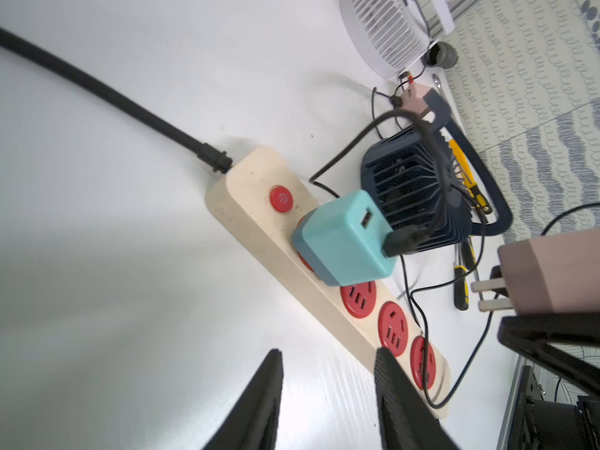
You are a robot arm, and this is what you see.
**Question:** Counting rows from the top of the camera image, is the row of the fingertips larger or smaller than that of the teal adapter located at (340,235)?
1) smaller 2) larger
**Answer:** 2

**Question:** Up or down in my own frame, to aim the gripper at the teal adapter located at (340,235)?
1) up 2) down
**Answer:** 1

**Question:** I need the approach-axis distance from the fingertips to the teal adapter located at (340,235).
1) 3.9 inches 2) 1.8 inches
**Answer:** 2

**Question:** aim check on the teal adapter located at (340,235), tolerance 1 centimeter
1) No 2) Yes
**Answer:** 1

